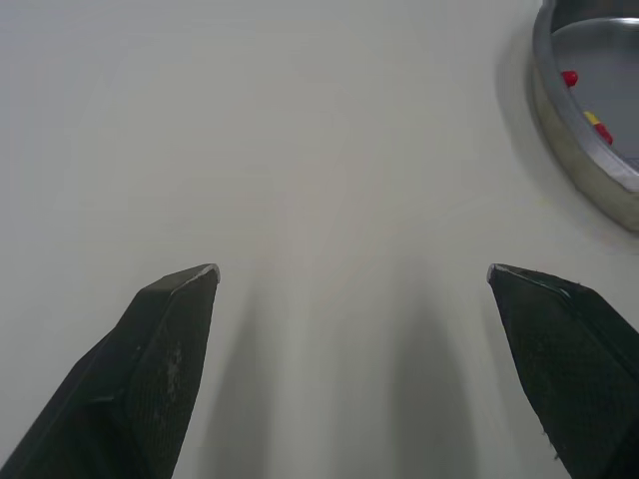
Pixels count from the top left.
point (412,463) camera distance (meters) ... 0.108
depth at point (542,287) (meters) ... 0.079
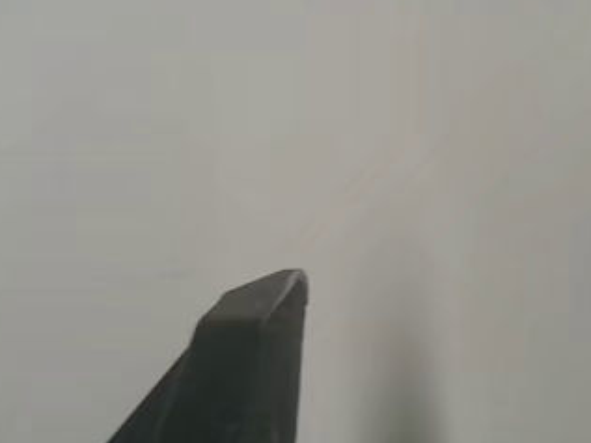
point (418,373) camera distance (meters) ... 0.149
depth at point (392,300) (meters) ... 0.159
